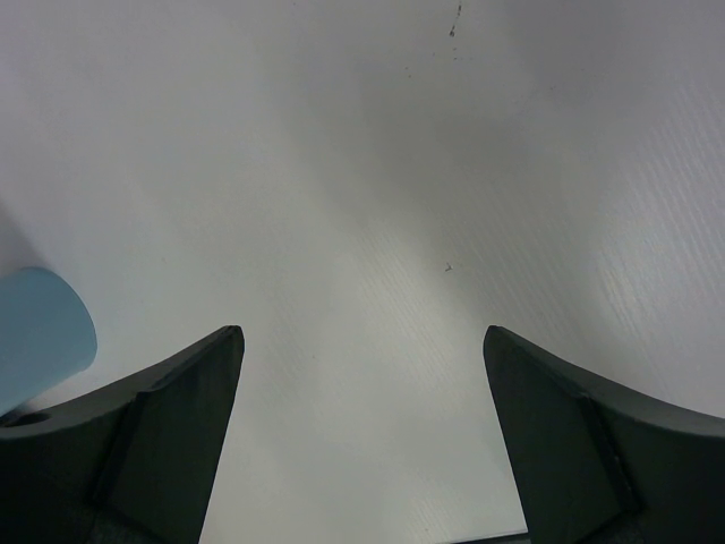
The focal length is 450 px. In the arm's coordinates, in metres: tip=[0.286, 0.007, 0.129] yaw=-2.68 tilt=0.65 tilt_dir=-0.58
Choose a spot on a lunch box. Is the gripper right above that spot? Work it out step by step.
Lunch box: pixel (40, 334)
Spot straight below the gripper: (438, 250)
Offset right in the picture ≈ -0.305 m
Offset up in the picture ≈ -0.084 m
Picture right, in the arm's axes = (cos(yaw), sin(yaw)) = (cos(-2.68), sin(-2.68)) = (-0.895, -0.445)
Picture up, in the arm's axes = (-sin(yaw), cos(yaw)) = (0.445, -0.895)
Move = offset right * picture right + offset up * picture up = -0.305 * (-0.895, -0.445) + (-0.084) * (0.445, -0.895) = (0.236, 0.211) m
Target = tip + move = (0.286, 0.007) + (0.236, 0.211) = (0.522, 0.218) m
Length of the move = sqrt(0.236^2 + 0.211^2) = 0.317 m
Lined up (within 0.02 m)? 0.317 >= 0.02, so no
